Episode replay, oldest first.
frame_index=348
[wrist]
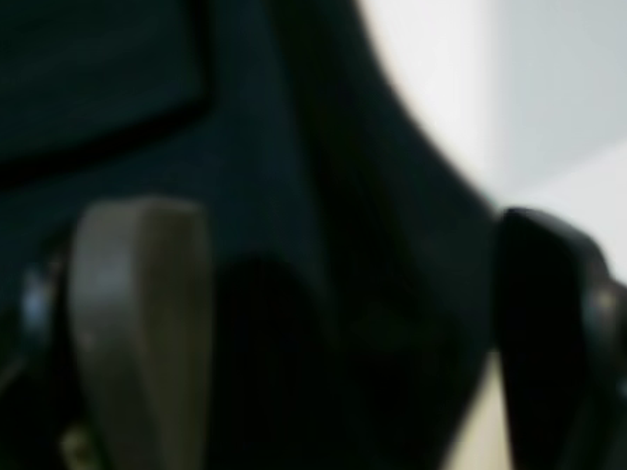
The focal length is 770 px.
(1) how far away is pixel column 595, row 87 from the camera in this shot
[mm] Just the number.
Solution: 168
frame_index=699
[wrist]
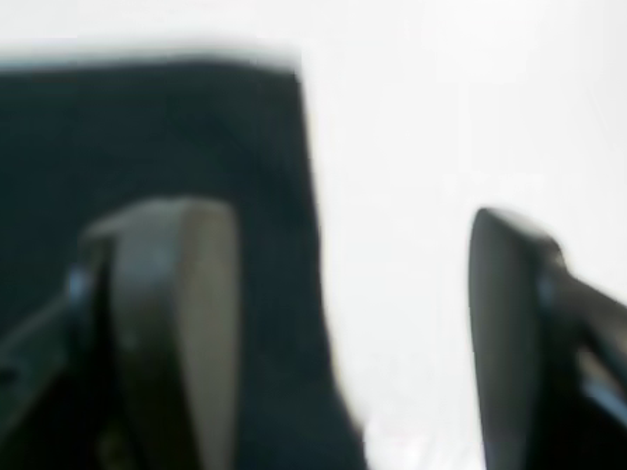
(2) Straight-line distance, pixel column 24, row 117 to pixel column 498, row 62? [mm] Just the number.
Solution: 148
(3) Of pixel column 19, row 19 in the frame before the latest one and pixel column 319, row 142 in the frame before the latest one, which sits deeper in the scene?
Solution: pixel column 19, row 19 in the frame before the latest one
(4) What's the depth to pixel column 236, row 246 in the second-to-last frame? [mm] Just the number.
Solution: 137
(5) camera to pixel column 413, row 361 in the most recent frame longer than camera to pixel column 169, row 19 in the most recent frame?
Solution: no
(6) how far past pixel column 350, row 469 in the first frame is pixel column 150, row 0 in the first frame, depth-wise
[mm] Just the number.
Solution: 28
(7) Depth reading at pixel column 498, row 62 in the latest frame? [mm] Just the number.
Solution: 254
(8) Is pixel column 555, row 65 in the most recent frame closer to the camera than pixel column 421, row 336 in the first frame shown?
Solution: no
